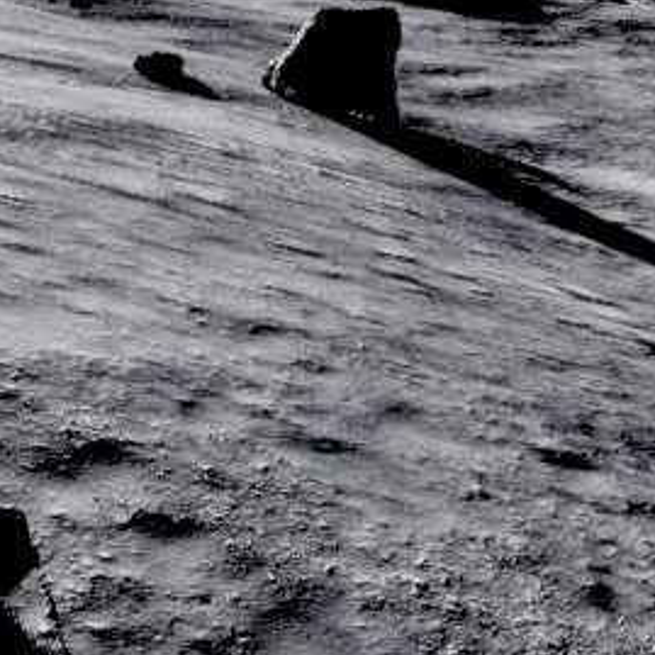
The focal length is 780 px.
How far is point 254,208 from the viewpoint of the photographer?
17033mm

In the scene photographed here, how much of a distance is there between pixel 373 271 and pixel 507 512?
7986 mm

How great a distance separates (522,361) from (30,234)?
776cm

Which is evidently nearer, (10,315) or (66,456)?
(66,456)

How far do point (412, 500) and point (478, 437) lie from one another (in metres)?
2.20

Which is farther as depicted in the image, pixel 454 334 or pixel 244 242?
pixel 244 242

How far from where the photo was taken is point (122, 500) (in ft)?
18.9

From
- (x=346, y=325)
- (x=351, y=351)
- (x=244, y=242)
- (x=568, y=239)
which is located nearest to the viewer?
(x=351, y=351)

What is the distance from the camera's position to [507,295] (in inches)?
665

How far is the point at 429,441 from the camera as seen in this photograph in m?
8.70

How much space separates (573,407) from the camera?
11.5 m

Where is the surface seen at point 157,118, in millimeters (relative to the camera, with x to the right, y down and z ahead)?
(-5917, -7064, 27078)

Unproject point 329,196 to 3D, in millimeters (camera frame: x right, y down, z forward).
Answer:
(-12, -3483, 21652)

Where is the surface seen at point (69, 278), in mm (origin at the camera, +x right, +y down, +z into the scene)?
(-3259, -590, 9650)

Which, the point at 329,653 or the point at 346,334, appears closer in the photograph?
the point at 329,653

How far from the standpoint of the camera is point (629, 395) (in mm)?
13021

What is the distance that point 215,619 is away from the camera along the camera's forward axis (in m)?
4.97

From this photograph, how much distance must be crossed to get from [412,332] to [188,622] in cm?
798

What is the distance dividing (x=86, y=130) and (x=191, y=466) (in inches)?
647

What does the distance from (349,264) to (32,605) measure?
36.8ft

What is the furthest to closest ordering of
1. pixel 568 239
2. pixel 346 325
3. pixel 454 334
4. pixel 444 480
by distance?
pixel 568 239, pixel 454 334, pixel 346 325, pixel 444 480

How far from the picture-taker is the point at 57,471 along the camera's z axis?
229 inches

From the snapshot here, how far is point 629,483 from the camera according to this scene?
31.5 ft
